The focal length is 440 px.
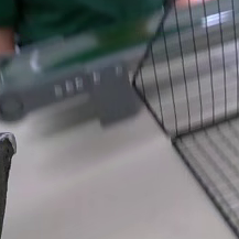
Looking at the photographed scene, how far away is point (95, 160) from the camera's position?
0.412 meters

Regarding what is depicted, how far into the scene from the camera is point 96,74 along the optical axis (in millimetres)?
413

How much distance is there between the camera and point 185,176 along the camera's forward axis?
0.363 meters

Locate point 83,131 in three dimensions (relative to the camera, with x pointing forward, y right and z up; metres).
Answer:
(0.459, -0.038, -0.012)

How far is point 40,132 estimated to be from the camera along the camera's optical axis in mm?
481

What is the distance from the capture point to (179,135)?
16.04 inches

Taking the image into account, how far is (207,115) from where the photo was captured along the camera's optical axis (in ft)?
1.398

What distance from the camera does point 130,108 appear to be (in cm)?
45.2

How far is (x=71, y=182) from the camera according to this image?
39.3 centimetres

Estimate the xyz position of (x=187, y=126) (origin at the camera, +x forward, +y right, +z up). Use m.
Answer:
(0.420, 0.066, -0.006)

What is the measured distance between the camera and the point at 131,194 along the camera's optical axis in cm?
35.7

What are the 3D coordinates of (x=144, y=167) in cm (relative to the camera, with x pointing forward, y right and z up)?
(38.6, 2.2, -4.2)

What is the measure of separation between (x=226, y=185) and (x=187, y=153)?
5.5 cm
